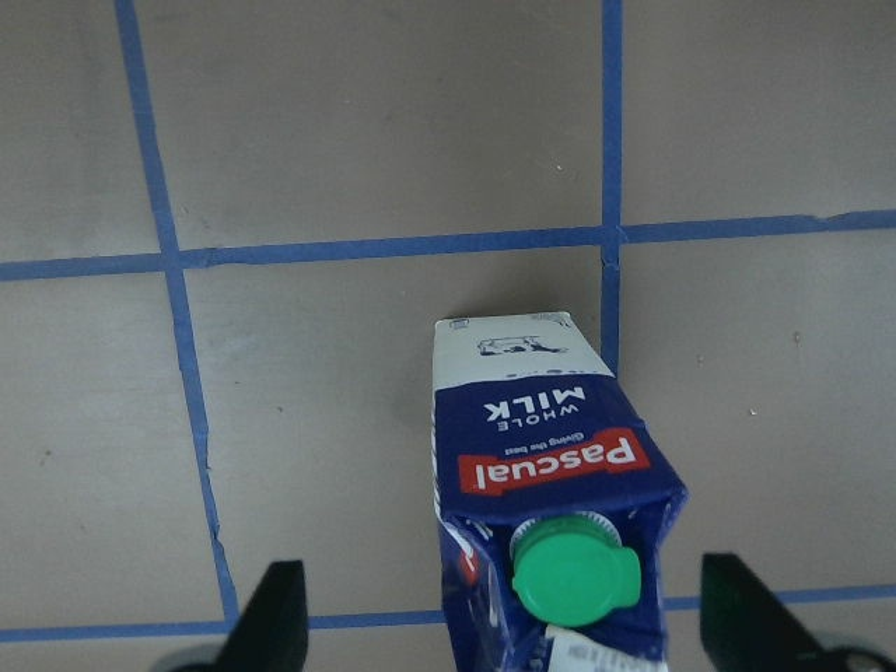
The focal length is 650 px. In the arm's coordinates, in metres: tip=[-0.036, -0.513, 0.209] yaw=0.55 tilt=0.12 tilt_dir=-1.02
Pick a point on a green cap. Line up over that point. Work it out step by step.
Green cap: at (574, 570)
Going straight down, the gripper lands at: (491, 509)
Error right in the image ≈ 0.022 m
Error up in the image ≈ -0.014 m
Image right, in the arm's axes = (cos(yaw), sin(yaw)) = (cos(0.55), sin(0.55)) = (0.853, 0.523)
Image up, in the arm's axes = (-sin(yaw), cos(yaw)) = (-0.523, 0.853)
Move = error right × image right + error up × image up = 0.022 × (0.853, 0.523) + (-0.014) × (-0.523, 0.853) = (0.026, 0.000) m
New position = tip + move = (-0.036, -0.513) + (0.026, 0.000) = (-0.010, -0.513) m
Length of the move = √(0.026² + 0.000²) = 0.026 m
Lined up to begin with (within 0.02 m)? 0.026 ≥ 0.02, so no
